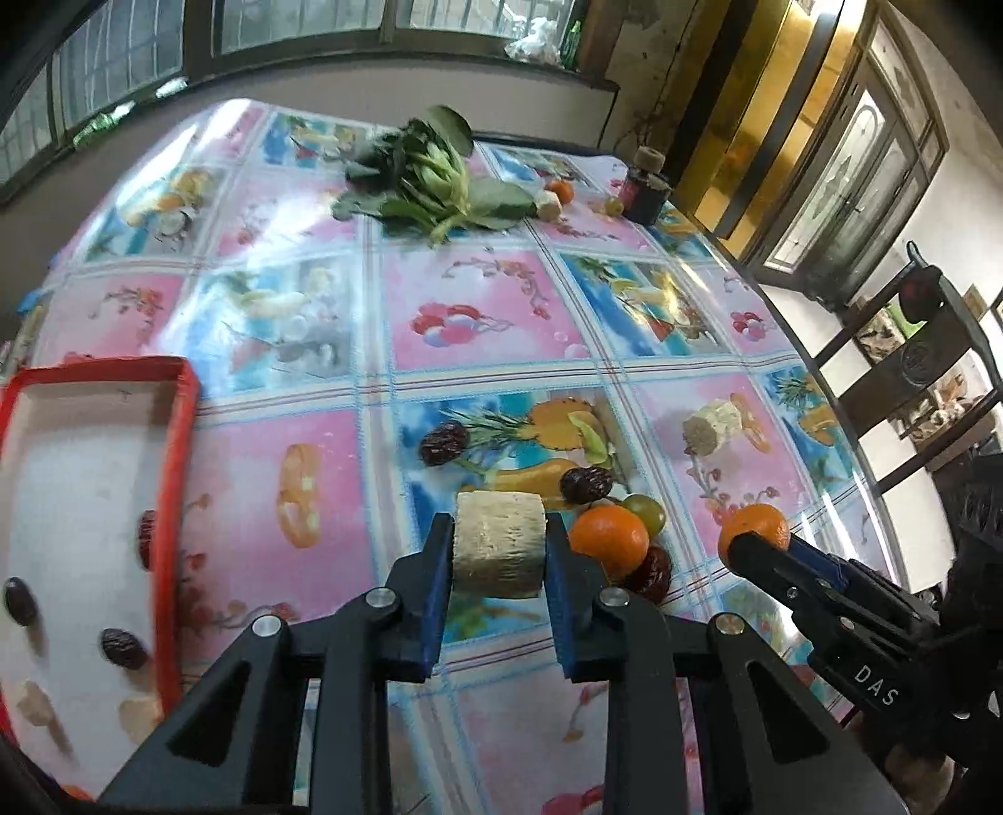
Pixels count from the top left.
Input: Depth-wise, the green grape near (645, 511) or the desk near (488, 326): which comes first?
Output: green grape
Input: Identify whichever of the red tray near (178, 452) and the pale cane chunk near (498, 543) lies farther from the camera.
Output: red tray
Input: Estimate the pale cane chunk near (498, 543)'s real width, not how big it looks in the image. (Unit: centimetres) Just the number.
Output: 2.5
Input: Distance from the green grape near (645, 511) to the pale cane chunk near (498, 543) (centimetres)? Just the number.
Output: 10.2
